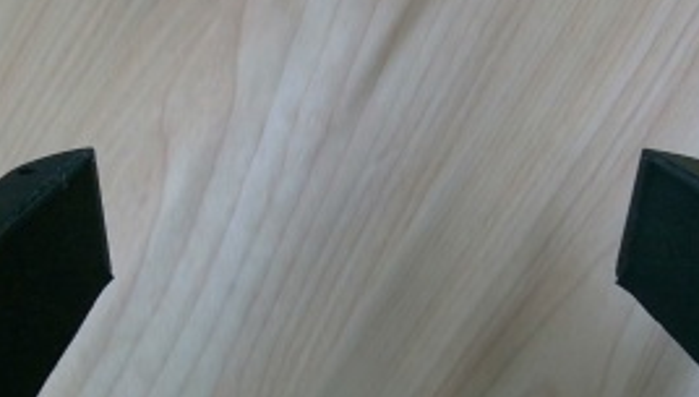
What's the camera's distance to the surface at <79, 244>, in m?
0.082
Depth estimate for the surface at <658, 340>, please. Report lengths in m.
0.137
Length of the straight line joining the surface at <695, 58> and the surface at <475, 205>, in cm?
6.3
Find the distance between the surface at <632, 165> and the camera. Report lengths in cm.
14.2
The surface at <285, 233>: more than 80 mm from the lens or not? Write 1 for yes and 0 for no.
1
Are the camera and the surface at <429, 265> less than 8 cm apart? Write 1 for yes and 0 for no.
0
